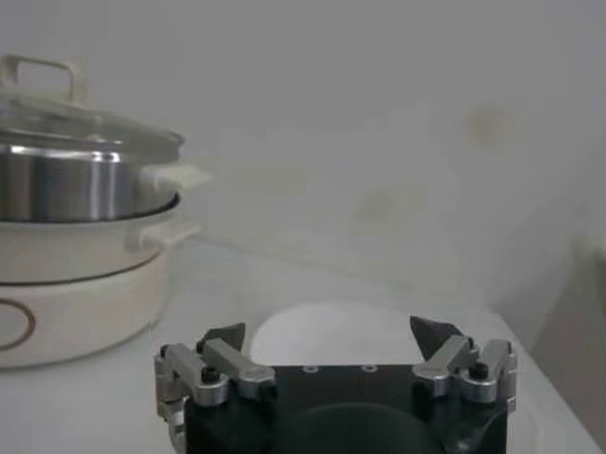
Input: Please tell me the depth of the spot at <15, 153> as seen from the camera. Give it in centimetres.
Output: The camera is 32.1 centimetres from the spot at <15, 153>.
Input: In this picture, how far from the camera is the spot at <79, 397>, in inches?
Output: Roughly 14.5 inches from the viewpoint.
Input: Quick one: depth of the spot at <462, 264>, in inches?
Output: Maybe 30.2 inches.
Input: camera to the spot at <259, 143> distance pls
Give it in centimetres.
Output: Roughly 76.1 centimetres from the viewpoint.
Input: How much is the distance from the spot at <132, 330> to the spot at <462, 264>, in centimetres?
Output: I get 58.4 centimetres.
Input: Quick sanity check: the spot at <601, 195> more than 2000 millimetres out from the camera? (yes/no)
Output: No
